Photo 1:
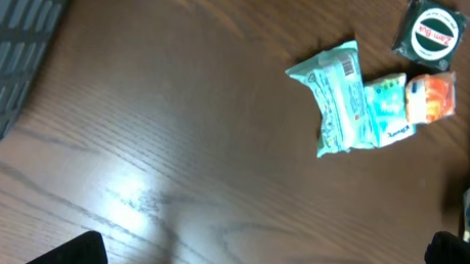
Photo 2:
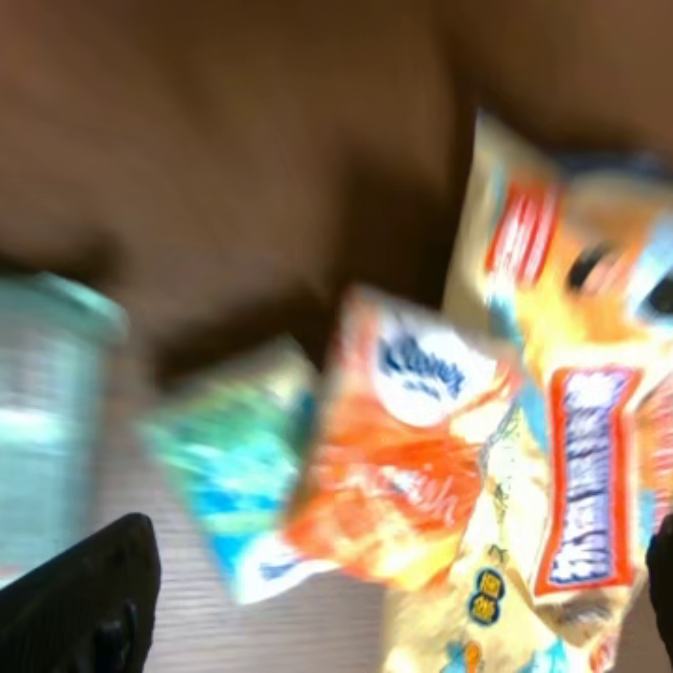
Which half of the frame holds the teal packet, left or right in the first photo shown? right
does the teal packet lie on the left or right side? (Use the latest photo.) left
